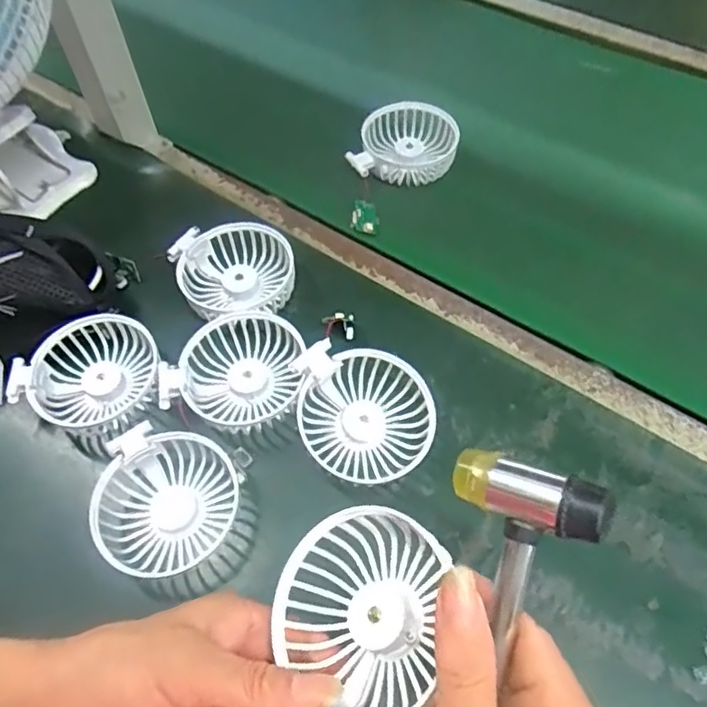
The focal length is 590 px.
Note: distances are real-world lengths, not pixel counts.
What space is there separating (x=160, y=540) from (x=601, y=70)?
62.5 cm

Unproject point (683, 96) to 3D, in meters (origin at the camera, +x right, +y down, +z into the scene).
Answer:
(0.320, -0.249, 0.567)

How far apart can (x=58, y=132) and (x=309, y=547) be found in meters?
0.512

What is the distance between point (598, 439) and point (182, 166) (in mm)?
444

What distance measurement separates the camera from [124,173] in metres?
0.545

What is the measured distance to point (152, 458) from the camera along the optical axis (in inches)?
15.19

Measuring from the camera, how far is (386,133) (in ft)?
1.853

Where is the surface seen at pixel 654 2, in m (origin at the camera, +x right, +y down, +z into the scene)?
(0.444, -0.518, 0.865)

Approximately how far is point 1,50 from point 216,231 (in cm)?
18.2

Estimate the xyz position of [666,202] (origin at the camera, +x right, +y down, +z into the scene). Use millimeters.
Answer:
(301, -145, 562)

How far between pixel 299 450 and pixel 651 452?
0.779 ft

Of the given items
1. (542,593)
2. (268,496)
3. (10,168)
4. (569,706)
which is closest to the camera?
(569,706)

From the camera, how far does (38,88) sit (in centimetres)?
60.8

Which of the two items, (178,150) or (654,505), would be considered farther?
(178,150)

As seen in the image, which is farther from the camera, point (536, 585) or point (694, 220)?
point (694, 220)

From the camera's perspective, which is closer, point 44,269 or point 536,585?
point 536,585

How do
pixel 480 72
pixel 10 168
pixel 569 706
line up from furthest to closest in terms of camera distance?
pixel 480 72, pixel 10 168, pixel 569 706

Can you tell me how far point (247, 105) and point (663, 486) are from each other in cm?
56.9

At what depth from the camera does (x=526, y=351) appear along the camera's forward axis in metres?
0.441

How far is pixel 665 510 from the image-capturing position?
14.66 inches

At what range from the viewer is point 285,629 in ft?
0.896

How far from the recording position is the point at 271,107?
65.3cm

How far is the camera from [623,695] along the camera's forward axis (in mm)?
324
